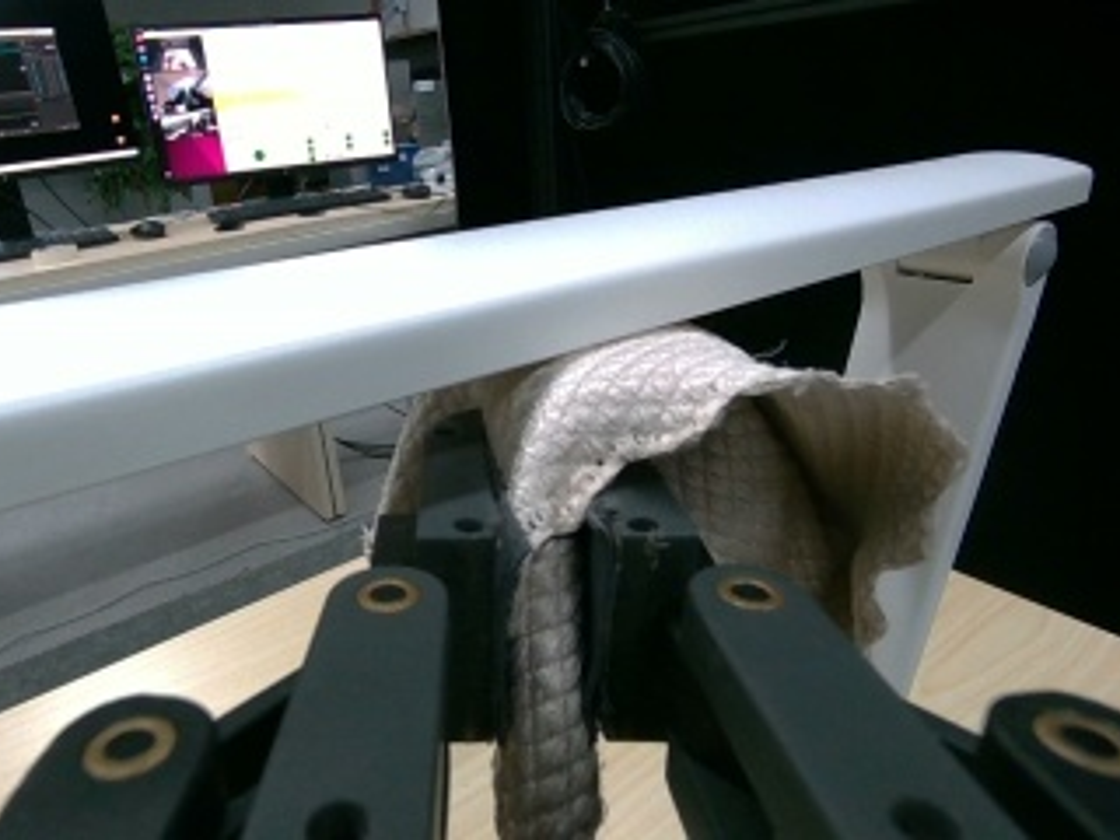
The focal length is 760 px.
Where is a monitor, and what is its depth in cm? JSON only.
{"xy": [267, 89], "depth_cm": 188.3}
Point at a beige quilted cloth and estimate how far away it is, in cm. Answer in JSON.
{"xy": [810, 460], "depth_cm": 11.8}
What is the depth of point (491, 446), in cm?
10.0
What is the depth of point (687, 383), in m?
0.087
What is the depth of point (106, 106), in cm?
176.7
